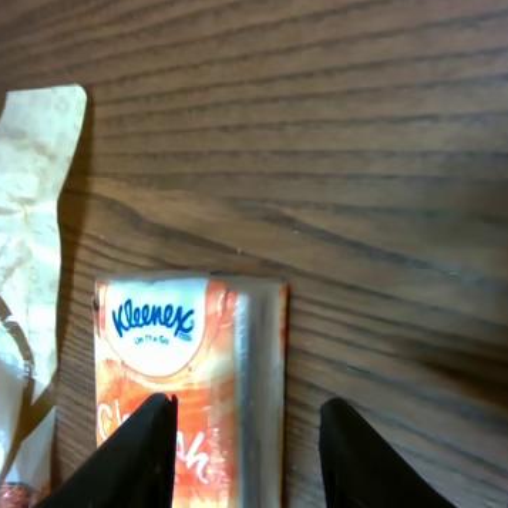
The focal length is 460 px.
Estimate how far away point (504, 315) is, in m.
0.10
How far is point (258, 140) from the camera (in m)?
0.13
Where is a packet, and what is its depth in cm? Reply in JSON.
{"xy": [188, 325], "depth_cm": 11.3}
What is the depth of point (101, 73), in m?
0.16
